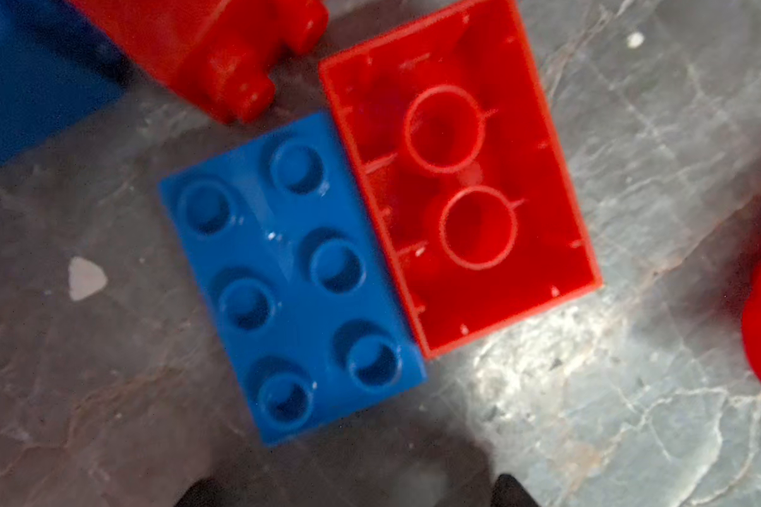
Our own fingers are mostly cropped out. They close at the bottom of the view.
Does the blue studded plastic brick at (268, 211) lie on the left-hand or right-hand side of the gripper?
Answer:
left
